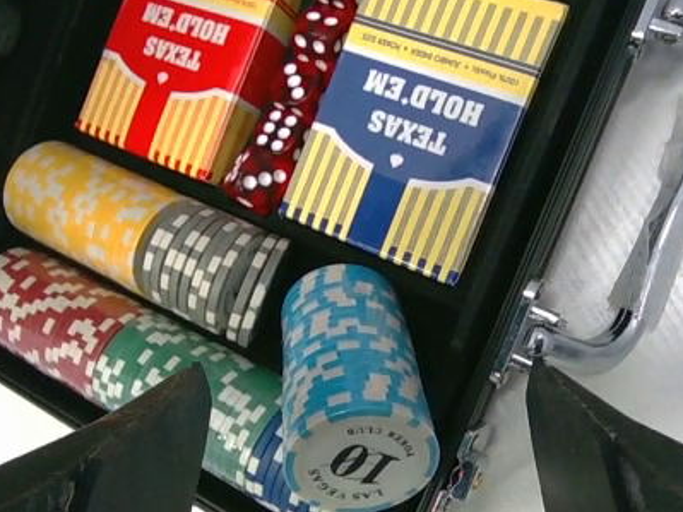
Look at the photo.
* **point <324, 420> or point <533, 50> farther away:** Point <533, 50>.
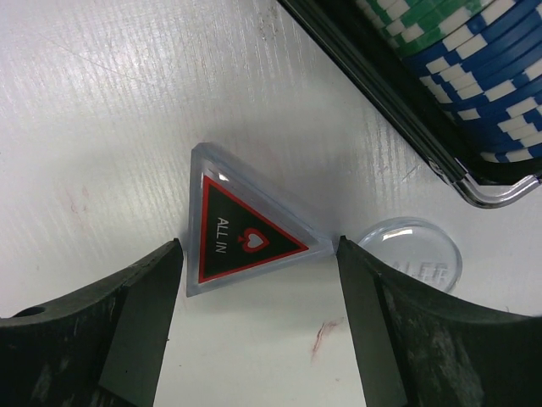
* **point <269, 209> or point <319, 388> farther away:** Point <319, 388>.
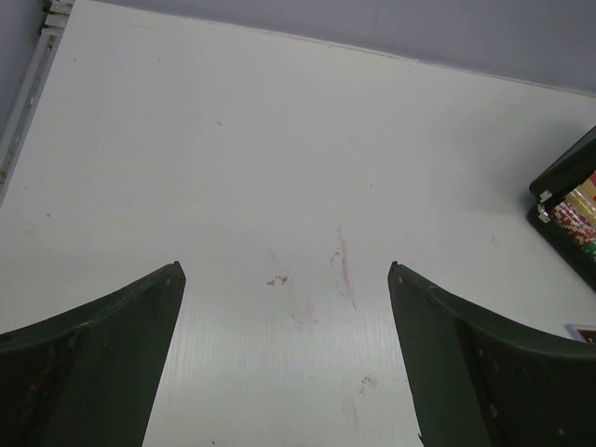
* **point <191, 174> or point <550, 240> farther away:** Point <550, 240>.
